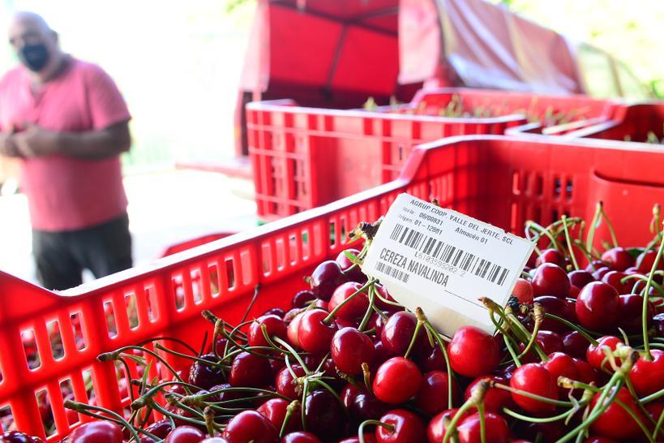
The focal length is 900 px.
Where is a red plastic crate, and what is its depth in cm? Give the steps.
Position in the image: (378, 140)
Edges: (252, 166), (611, 102)
Size in pixels = sqrt((611 - 252)^2 + (166 - 102)^2) = 365 px
Physical size ≈ 58.0 cm
Depth = focal length * physical size / size in pixels = 900 * 58.0 / 365 = 143.0 cm
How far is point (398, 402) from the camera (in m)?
0.71
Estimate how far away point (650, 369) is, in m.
0.69
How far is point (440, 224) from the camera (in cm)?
78.7
